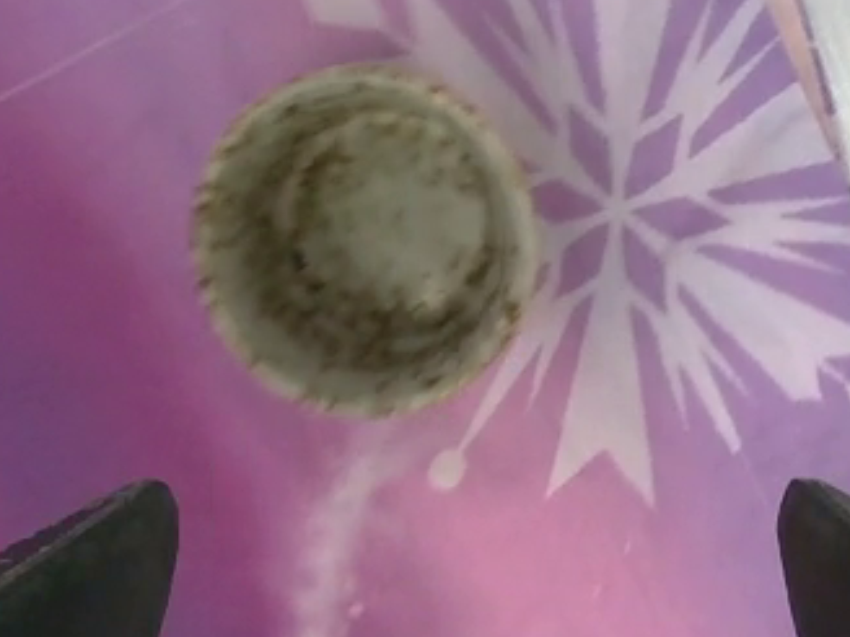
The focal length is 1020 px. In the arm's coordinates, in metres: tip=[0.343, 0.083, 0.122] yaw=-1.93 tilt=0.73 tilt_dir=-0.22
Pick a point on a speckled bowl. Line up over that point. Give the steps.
Speckled bowl: pixel (364, 216)
Spot straight below the gripper: (530, 382)
Error right in the picture ≈ -0.039 m
Error up in the picture ≈ 0.040 m
Picture right, in the arm's axes = (cos(yaw), sin(yaw)) = (cos(-1.93), sin(-1.93)) = (-0.352, -0.936)
Picture up, in the arm's axes = (-sin(yaw), cos(yaw)) = (0.936, -0.352)
Move = error right · picture right + error up · picture up = -0.039 · (-0.352, -0.936) + 0.040 · (0.936, -0.352) = (0.051, 0.022) m
Target = tip + move = (0.343, 0.083) + (0.051, 0.022) = (0.394, 0.105) m
Length of the move = √(0.051² + 0.022²) = 0.056 m
Lined up before the move (within 0.02 m)? 0.056 ≥ 0.02, so no
